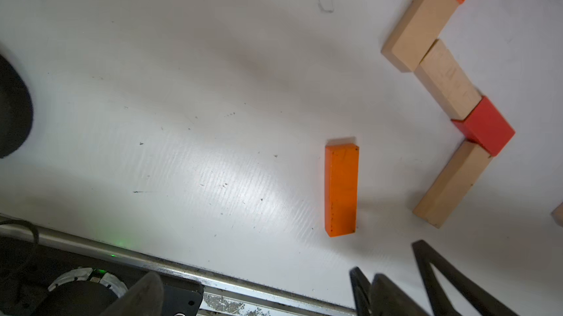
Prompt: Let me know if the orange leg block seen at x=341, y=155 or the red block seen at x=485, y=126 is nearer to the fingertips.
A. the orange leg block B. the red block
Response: A

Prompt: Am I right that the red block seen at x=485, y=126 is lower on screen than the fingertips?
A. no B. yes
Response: A

